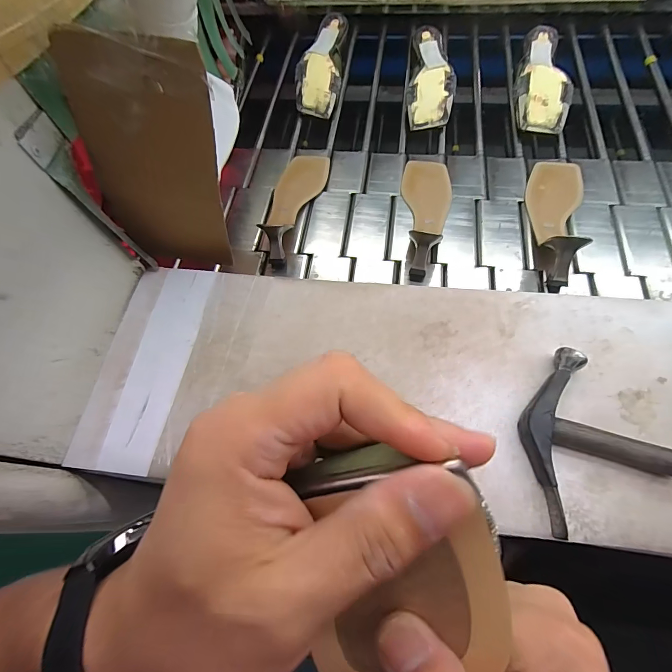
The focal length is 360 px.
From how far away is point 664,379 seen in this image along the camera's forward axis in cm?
36.0

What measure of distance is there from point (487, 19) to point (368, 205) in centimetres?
57.2

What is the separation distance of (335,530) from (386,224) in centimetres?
49.5

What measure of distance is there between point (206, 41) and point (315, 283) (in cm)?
44.8

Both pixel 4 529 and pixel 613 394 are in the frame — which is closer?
pixel 4 529

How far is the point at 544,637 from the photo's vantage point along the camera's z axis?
0.13 meters

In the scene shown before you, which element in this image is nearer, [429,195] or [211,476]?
[211,476]

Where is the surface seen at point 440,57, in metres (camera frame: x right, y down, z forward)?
(0.182, -0.487, 0.627)

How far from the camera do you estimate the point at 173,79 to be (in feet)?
1.04

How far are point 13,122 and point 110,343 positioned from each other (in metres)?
0.22

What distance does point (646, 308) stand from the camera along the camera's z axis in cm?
39.5

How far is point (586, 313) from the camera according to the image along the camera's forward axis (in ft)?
1.30

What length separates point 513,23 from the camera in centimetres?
74.7

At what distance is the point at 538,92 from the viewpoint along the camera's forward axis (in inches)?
22.83

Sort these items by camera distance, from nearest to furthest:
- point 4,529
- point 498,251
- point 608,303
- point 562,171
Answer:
point 4,529 < point 608,303 < point 498,251 < point 562,171

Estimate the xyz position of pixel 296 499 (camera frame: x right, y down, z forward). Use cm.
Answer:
(-1.3, 5.2, 11.3)

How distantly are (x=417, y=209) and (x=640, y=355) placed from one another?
0.33 m

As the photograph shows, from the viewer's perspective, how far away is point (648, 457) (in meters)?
0.32

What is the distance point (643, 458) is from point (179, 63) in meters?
0.53

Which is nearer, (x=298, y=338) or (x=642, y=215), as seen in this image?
(x=298, y=338)

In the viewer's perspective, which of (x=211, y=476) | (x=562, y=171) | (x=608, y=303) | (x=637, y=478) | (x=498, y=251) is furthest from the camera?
(x=562, y=171)

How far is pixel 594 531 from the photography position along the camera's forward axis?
0.31m

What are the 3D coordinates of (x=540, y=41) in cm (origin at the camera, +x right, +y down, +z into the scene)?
(35.6, -51.2, 62.4)
